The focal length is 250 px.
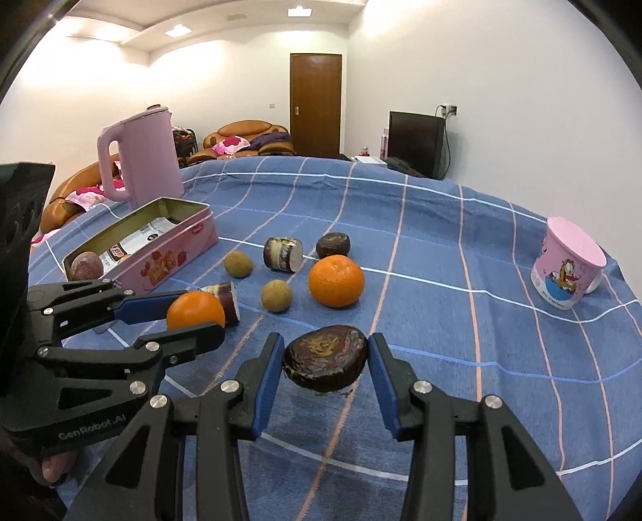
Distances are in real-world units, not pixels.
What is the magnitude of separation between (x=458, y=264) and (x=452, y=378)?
0.160 meters

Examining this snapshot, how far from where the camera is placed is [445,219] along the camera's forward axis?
1.029 feet

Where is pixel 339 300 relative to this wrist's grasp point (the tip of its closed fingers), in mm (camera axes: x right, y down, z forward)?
(11, -17, 67)

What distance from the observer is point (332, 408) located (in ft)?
0.447

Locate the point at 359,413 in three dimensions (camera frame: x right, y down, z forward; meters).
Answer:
(0.022, 0.084, 0.133)

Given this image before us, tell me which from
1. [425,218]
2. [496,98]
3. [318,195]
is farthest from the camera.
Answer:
[496,98]

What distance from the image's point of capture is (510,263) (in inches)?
10.53

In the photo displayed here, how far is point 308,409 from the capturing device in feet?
0.446

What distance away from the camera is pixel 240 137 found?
10.713ft

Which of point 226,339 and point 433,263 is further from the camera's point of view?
point 433,263

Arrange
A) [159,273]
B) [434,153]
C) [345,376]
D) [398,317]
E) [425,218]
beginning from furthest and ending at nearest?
1. [434,153]
2. [425,218]
3. [159,273]
4. [398,317]
5. [345,376]

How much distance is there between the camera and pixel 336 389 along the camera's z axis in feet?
0.336

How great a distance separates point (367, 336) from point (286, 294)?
72 millimetres

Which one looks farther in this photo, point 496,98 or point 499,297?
point 496,98

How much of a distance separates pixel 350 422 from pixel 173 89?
4977 millimetres

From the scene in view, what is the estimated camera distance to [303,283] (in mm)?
235

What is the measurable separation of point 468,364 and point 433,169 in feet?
5.062

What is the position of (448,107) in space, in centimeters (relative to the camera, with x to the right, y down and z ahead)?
(82.4, -111.4, 118.8)

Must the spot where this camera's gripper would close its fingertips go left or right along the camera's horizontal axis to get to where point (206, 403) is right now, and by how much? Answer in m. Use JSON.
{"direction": "left", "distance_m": 0.040}

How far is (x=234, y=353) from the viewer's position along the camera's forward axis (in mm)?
167

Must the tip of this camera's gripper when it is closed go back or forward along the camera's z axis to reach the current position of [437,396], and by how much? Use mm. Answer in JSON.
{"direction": "back", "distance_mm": 59}

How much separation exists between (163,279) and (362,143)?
3.478 m

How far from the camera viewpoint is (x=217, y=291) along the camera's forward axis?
0.578ft

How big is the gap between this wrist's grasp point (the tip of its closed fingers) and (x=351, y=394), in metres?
0.045

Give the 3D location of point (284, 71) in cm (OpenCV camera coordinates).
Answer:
(-66.9, -343.5, 304.1)

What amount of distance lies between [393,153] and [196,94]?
11.818 feet

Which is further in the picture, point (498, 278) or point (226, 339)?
point (498, 278)
